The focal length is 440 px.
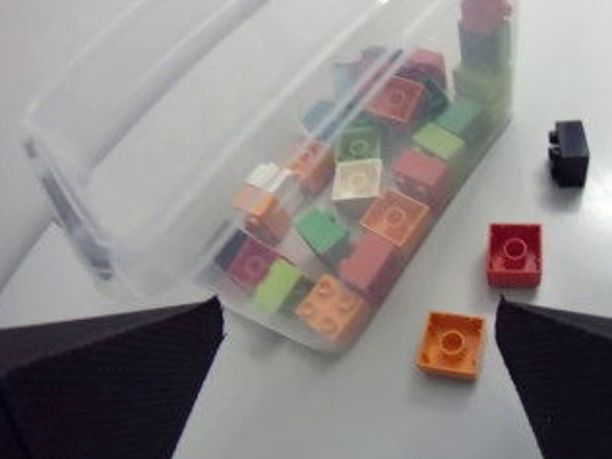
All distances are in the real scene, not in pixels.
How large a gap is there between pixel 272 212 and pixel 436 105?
107 mm

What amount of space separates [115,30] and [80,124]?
0.061 metres

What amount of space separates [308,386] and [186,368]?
18.4 cm

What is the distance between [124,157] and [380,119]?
17.1cm

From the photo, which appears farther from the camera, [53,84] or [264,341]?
[264,341]

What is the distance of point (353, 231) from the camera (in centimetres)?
19.9

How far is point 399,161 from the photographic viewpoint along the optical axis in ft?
0.658

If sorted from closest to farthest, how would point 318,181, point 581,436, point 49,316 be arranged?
point 581,436, point 318,181, point 49,316

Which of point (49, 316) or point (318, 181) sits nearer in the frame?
point (318, 181)

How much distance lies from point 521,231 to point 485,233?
0.032 metres

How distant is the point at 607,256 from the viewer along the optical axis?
8.56 inches

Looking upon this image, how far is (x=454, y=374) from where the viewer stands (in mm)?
211

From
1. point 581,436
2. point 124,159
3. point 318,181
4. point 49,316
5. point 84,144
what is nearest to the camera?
point 581,436

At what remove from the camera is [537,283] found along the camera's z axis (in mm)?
222

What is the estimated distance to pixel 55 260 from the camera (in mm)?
438

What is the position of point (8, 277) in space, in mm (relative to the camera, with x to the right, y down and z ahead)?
(-392, 70, 479)

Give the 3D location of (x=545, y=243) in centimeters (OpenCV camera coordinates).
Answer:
(14.5, 1.0, 24.0)

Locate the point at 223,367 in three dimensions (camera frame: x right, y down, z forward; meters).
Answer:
(-0.057, 0.094, 0.287)

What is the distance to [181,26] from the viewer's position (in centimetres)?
25.2

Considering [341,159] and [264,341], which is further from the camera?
[264,341]

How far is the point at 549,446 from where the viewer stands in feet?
0.232

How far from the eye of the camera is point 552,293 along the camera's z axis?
0.223 m

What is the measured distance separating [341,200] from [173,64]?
0.159 meters
